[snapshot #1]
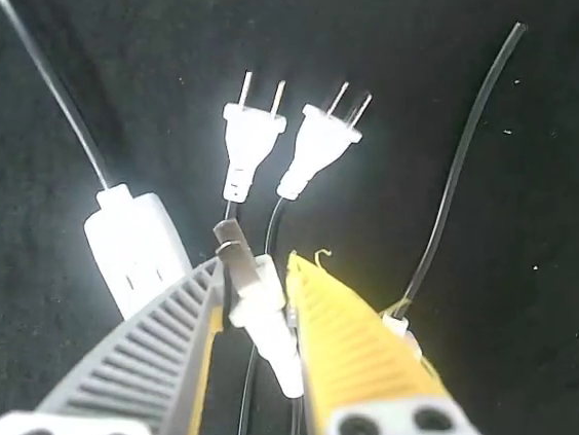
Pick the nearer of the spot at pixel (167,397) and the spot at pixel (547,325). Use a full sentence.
Looking at the spot at pixel (167,397) and the spot at pixel (547,325), what sits nearer the lens is the spot at pixel (167,397).
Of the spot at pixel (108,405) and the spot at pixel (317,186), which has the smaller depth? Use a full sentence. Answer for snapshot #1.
When the spot at pixel (108,405) and the spot at pixel (317,186) are compared by distance to the camera, the closer is the spot at pixel (108,405).
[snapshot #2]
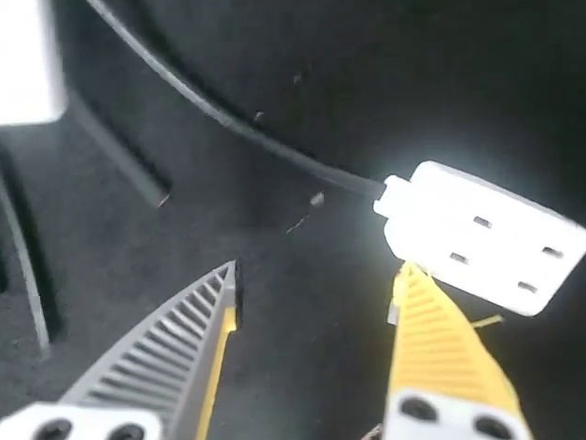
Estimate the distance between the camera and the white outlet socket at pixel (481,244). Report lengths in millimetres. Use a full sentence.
The white outlet socket at pixel (481,244) lies at roughly 126 mm from the camera.
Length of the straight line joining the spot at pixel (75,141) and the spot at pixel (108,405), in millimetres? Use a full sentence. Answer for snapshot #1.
Going straight from the spot at pixel (75,141) to the spot at pixel (108,405) covers 134 mm.
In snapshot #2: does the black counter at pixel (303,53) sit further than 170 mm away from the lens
no
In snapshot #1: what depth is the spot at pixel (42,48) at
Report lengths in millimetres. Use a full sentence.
Seen from the camera, the spot at pixel (42,48) lies at a depth of 176 mm.
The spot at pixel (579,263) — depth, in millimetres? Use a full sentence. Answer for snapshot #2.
Along the camera's viewing axis, the spot at pixel (579,263) is 144 mm out.
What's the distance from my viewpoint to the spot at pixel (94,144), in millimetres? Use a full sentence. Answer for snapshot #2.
From where the picture was taken, the spot at pixel (94,144) is about 130 mm away.
